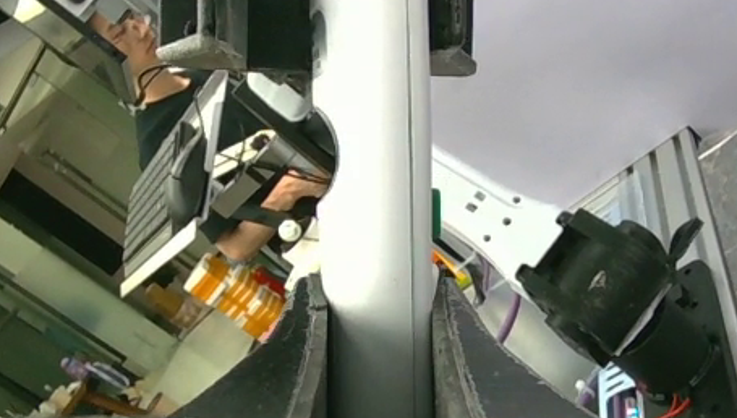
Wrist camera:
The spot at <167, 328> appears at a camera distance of 197.9 inches.
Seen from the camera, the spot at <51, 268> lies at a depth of 188.3 inches.
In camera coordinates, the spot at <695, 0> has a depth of 25.4 inches.
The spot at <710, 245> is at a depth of 22.7 inches.
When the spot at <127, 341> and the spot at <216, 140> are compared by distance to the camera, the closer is the spot at <216, 140>.
